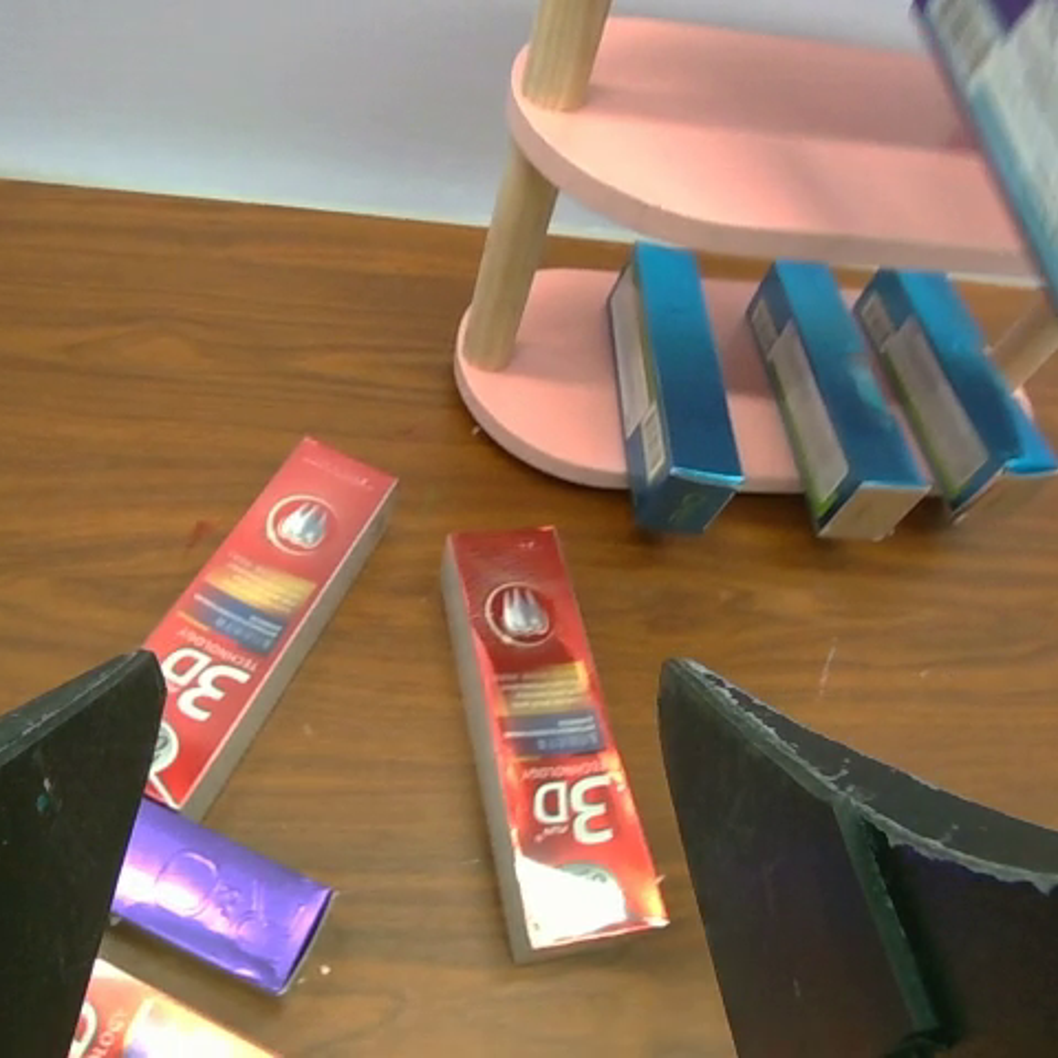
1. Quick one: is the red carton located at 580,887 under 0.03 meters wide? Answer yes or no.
no
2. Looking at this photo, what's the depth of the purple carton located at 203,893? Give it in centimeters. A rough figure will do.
31
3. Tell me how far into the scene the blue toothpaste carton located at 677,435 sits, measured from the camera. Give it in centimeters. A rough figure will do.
44
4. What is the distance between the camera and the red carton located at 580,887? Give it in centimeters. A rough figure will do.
34
